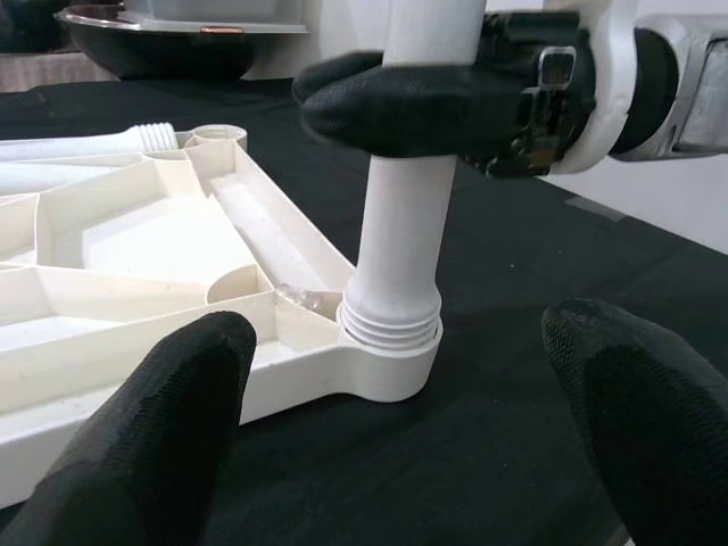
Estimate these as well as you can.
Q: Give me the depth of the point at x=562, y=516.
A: 0.196 m.
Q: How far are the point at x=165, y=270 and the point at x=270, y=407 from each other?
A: 0.135 m.
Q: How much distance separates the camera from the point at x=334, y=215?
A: 0.400 m.
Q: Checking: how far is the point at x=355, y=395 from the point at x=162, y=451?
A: 0.187 m.
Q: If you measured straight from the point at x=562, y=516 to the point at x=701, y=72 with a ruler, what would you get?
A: 0.185 m.
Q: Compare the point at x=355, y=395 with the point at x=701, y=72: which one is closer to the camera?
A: The point at x=701, y=72.
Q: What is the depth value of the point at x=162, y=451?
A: 0.063 m.
